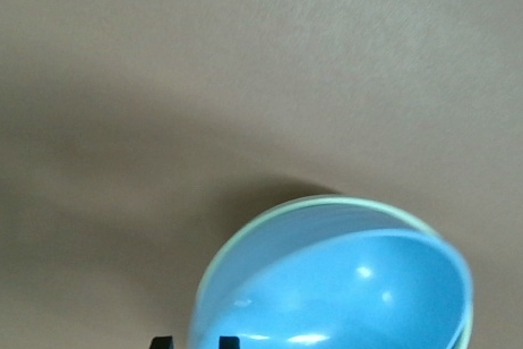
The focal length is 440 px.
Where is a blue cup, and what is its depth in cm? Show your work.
Pixel: (344, 296)
Endpoints: (194, 313), (471, 309)
Apparent size = sqrt((471 - 194)^2 + (313 - 309)^2) = 277 px
Real size ≈ 14.4 cm
Distance = focal length * real size / apparent size = 440 * 14.4 / 277 = 22.9 cm
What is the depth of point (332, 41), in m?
0.23
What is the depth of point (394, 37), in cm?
22.7
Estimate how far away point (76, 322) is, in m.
0.28
